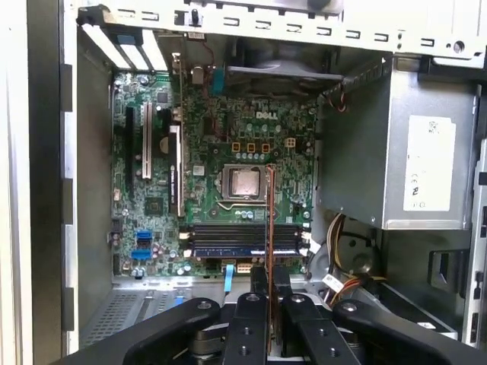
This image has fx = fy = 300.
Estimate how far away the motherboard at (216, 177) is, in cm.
36.6
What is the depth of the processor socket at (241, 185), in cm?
37.3
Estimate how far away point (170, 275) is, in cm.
37.1
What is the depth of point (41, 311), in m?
0.204
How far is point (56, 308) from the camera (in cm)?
20.6
